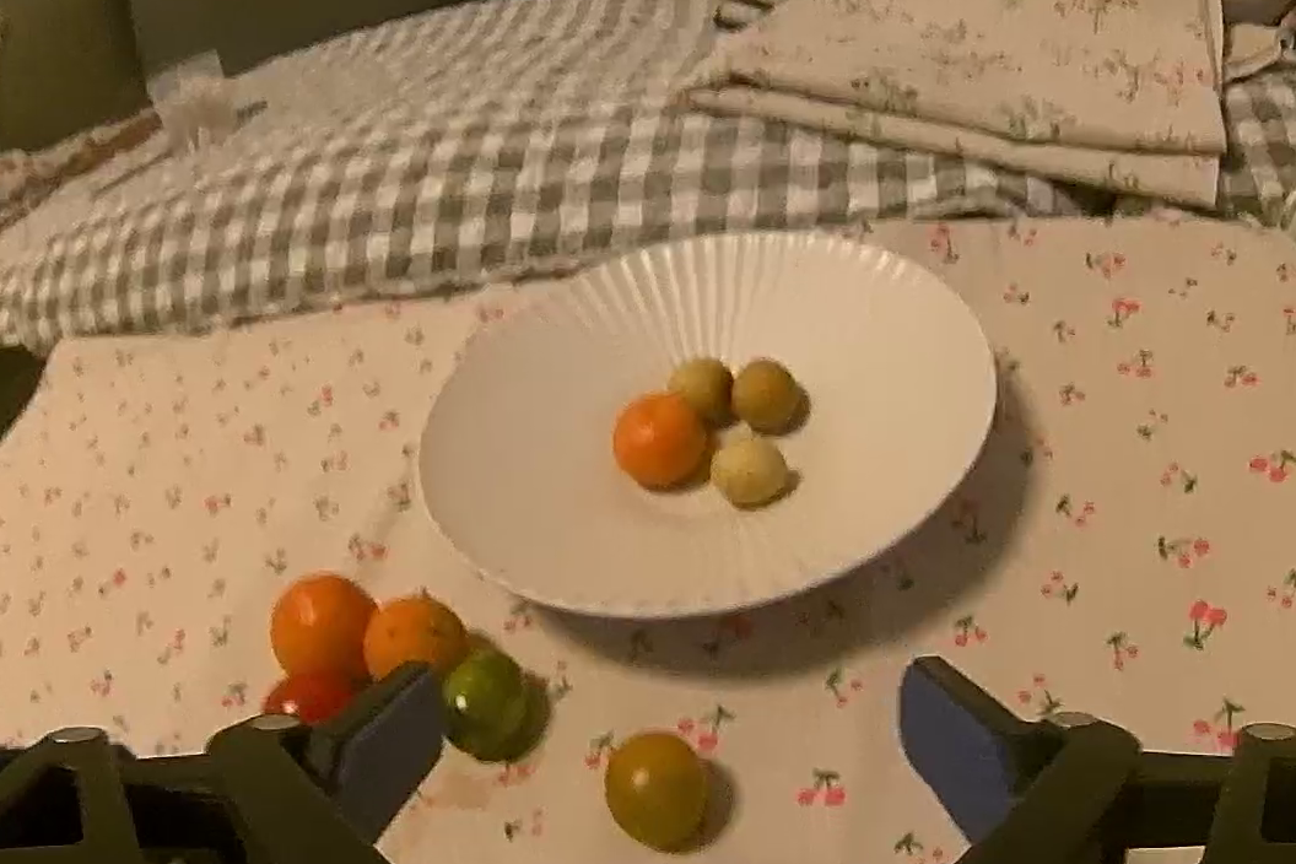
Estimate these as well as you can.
olive-yellow fruit pixel: column 655, row 788
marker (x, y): Marker not visible.
lens-to-white ribbed plate at pixel column 551, row 393 distance: 14.9 in.
grey checked blanket position in the image: column 428, row 172
the green fruit at pixel column 490, row 702 distance from viewpoint: 10.7 in.
